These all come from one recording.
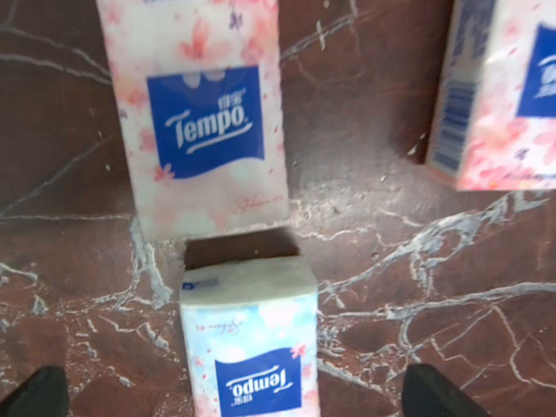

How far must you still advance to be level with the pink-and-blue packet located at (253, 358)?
about 2.9 cm
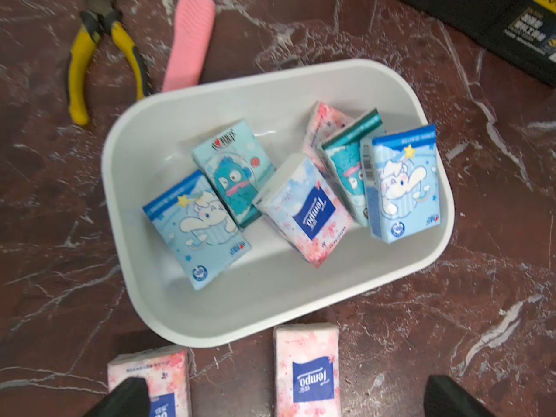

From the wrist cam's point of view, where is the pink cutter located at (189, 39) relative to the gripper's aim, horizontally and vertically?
left: 8.9 cm; up: 10.7 cm
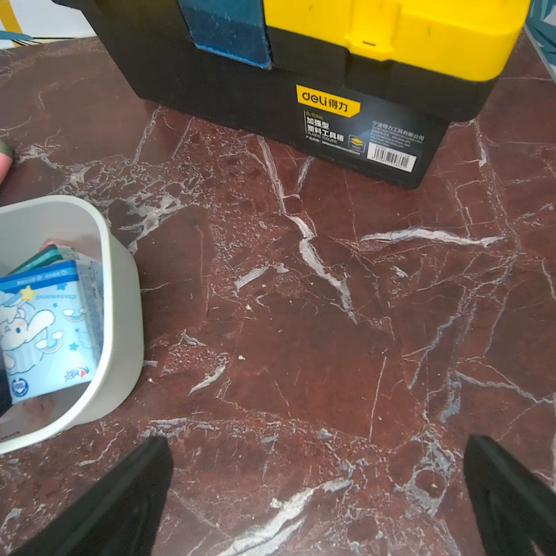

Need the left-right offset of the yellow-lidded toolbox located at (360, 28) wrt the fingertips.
right: 2.4 cm
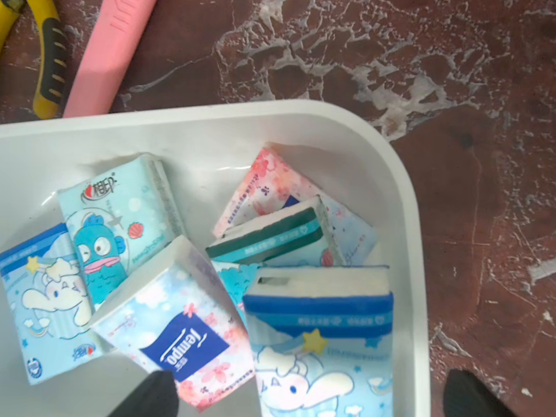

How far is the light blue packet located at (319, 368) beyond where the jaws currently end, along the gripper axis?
about 1.9 cm
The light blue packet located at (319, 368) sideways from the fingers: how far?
right: 0.3 cm
